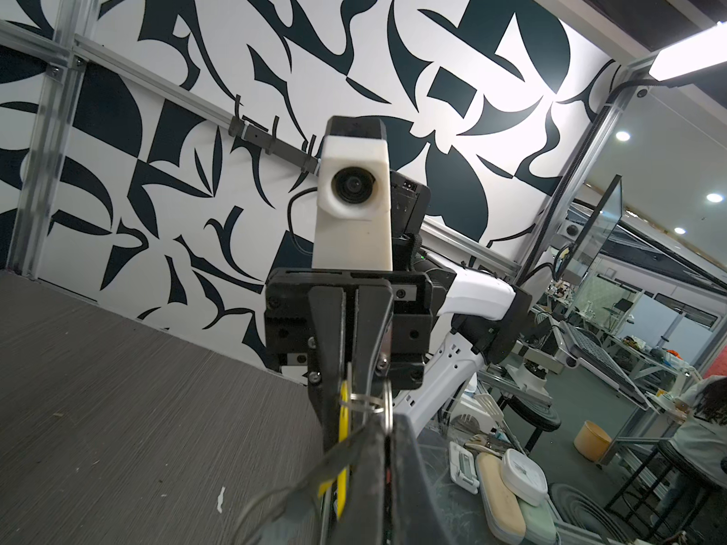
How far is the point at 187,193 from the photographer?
69.0cm

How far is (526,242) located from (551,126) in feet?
0.820

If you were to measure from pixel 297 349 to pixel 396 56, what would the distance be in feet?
2.090

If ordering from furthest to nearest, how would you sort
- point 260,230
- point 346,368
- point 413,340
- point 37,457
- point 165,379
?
1. point 260,230
2. point 165,379
3. point 37,457
4. point 413,340
5. point 346,368

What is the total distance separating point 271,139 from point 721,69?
2.477 feet

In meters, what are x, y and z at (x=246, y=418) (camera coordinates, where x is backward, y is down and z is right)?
(-0.595, 0.253, -0.214)

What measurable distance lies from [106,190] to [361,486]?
2.798 feet

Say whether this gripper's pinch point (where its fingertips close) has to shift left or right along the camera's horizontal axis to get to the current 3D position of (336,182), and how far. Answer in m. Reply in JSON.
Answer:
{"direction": "left", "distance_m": 0.018}

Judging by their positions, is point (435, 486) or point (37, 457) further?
point (435, 486)

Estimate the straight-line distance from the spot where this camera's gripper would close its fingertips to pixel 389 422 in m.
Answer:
0.011

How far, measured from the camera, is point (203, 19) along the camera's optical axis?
1.968ft

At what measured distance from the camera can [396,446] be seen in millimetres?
78

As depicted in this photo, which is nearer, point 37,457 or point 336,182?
point 336,182

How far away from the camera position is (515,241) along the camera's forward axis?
0.716 metres

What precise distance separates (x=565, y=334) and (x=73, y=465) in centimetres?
90.5

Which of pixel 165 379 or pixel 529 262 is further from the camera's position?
pixel 529 262

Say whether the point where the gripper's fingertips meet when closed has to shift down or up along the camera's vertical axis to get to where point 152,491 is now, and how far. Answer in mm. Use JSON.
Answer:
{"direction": "down", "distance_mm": 224}

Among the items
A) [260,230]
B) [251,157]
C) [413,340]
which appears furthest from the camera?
[260,230]

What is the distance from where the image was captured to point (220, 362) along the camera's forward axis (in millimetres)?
691

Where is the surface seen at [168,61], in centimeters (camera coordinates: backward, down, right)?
(-62.0, -39.2, -38.4)

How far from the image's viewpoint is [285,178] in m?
0.680

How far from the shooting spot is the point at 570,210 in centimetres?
66.9

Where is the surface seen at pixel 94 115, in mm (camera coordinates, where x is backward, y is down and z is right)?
(-648, -299, -541)

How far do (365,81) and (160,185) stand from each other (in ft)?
1.598

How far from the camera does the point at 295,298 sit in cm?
17.0

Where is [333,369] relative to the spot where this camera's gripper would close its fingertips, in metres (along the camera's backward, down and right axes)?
(-0.034, -0.010, -0.019)

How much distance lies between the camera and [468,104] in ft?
2.082
